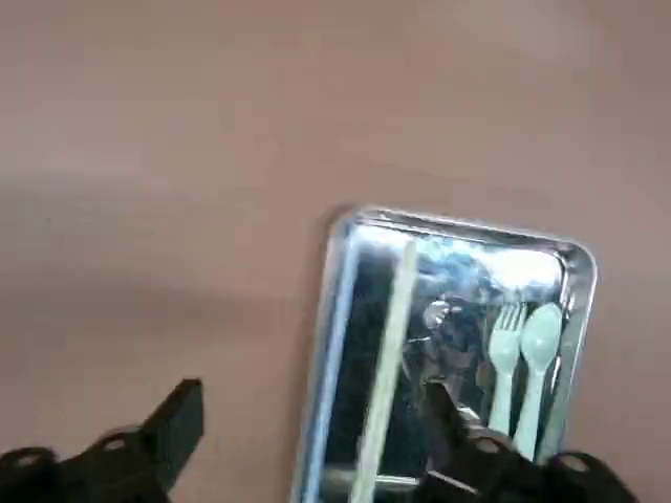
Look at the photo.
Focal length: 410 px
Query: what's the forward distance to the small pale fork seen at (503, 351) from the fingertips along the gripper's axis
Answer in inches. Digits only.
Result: 6.7
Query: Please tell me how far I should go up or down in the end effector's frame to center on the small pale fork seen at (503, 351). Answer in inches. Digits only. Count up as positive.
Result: -1.9
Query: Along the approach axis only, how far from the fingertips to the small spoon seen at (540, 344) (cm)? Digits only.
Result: 16.8
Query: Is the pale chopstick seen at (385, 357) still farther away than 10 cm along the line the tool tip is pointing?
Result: Yep
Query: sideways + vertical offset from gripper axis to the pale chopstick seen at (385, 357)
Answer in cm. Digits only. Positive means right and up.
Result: +4.3, -4.9
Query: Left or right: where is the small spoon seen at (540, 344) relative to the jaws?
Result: right
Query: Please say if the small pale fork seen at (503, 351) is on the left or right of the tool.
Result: right
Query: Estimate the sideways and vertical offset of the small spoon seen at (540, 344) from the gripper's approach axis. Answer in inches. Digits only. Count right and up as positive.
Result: +6.6, -1.6
